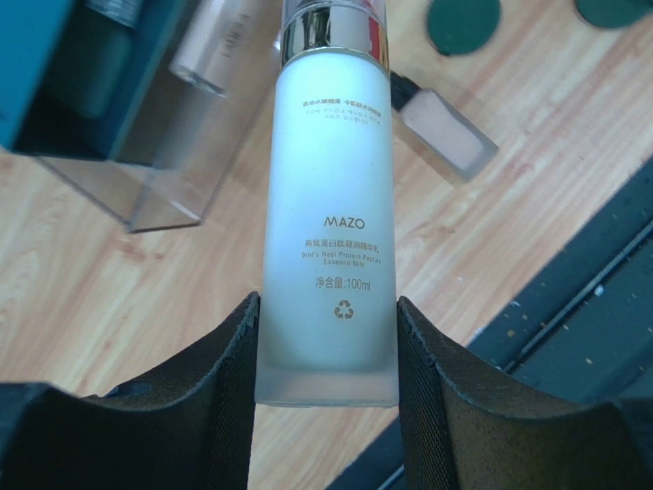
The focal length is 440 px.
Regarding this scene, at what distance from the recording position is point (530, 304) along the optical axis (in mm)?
331

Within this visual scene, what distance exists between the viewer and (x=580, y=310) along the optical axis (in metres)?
0.317

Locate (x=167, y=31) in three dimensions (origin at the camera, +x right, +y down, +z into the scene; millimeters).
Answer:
(-110, -147, 305)

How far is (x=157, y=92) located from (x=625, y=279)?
1.209 feet

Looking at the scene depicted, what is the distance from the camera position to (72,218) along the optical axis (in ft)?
1.473

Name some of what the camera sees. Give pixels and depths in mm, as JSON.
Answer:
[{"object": "cream bottle", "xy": [327, 204], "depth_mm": 132}]

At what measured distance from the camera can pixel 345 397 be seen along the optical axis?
0.122m

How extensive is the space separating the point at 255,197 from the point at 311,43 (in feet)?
0.809

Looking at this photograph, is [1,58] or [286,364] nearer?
[286,364]

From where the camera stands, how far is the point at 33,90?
0.249 metres

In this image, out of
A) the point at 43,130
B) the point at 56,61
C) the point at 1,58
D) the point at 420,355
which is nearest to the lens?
the point at 420,355

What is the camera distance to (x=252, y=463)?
16.27 inches

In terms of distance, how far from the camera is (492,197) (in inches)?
12.96

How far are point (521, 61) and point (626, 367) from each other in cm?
23.2

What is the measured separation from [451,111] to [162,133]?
0.232 m

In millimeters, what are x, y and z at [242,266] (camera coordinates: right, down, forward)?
(-75, 19, 397)

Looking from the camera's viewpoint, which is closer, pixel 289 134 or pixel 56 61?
pixel 289 134

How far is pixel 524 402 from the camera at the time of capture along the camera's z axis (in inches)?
2.61
